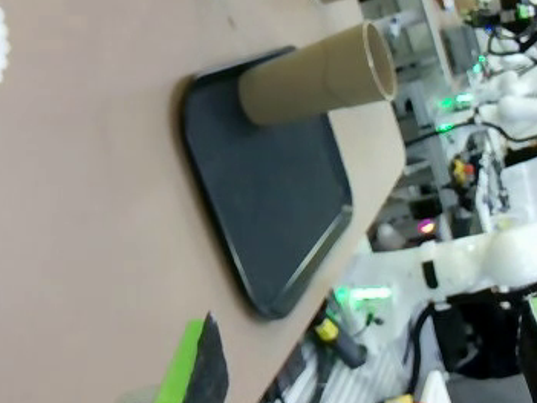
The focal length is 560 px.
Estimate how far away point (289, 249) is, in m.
0.631
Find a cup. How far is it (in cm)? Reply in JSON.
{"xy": [343, 71], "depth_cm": 55.6}
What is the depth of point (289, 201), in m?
0.661
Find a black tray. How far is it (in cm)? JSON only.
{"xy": [273, 181], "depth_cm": 63.5}
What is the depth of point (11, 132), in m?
0.326
